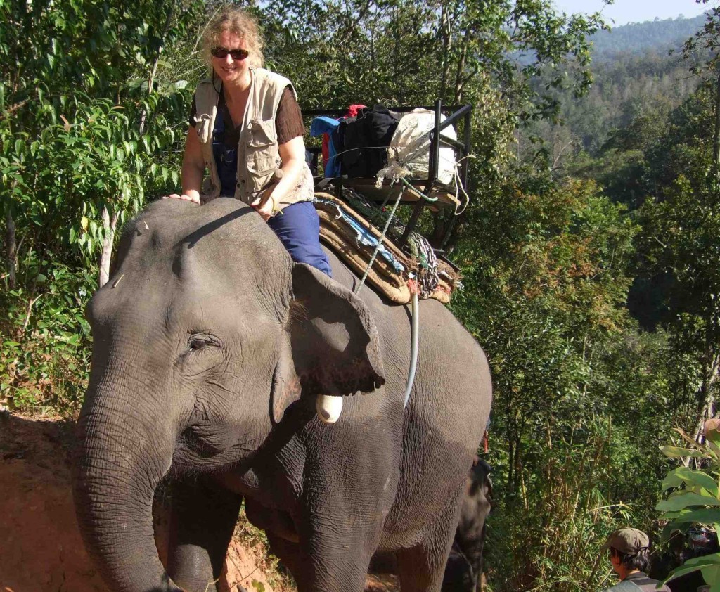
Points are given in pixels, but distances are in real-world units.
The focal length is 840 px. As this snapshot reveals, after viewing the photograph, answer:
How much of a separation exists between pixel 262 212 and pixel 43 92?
296 centimetres

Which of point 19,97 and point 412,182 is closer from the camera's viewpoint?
point 412,182

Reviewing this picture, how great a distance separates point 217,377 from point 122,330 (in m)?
0.38

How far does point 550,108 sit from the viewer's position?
12430mm

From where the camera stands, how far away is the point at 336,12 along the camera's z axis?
38.7 ft

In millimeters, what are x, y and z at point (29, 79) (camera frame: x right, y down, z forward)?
(-2405, -1580, 6117)

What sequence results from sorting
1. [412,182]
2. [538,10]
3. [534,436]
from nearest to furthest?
[412,182] → [534,436] → [538,10]

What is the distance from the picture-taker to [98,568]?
2.80 m

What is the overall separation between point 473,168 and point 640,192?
103 ft

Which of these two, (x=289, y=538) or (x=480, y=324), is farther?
(x=480, y=324)

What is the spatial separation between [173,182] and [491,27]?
5.78m

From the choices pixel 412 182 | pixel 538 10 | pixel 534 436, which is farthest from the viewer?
pixel 538 10

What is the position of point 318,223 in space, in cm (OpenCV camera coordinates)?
(-19, -33, 388)

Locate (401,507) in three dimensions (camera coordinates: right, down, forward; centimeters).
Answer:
(22, 109, 434)

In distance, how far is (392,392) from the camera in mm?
3928

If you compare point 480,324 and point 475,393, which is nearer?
point 475,393

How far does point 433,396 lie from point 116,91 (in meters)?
3.91

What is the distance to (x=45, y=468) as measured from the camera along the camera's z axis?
512 cm

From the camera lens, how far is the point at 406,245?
4711mm

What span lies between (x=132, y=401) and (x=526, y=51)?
11.4m

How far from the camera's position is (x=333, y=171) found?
493 cm

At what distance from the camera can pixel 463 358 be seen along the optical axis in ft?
15.8

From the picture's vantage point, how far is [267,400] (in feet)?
10.4
